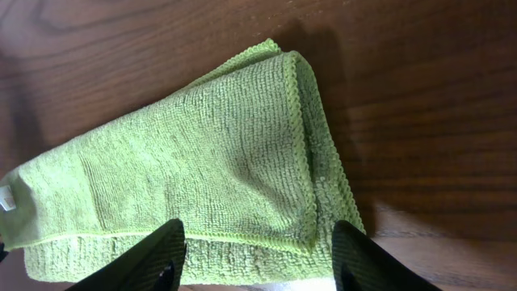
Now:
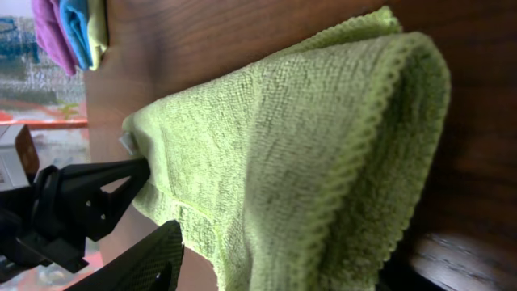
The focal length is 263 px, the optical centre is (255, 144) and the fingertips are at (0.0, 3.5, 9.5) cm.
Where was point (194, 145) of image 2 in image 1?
[128, 168]
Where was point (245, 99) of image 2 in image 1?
[177, 116]
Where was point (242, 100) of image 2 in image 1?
[175, 117]
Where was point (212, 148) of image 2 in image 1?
[152, 163]
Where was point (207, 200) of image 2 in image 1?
[148, 217]
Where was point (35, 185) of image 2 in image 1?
out of view
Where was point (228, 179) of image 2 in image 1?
[175, 184]
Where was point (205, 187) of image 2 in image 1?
[144, 206]
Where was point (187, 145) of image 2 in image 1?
[119, 172]
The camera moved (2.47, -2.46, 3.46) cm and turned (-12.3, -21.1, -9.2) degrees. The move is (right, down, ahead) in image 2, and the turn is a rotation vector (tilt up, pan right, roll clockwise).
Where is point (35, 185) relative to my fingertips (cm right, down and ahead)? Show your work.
Same point in image 1: out of view, so can't triangulate
Depth by eye ≈ 23.5 cm
Right of the camera ≈ -19.9 cm
Down from the camera ≈ 3.7 cm
Offset = (right, down, depth) − fingertips = (-19.9, 3.7, 23.5) − (0.0, 3.5, 9.5) = (-19.9, 0.2, 14.0) cm
Between the fingers? no
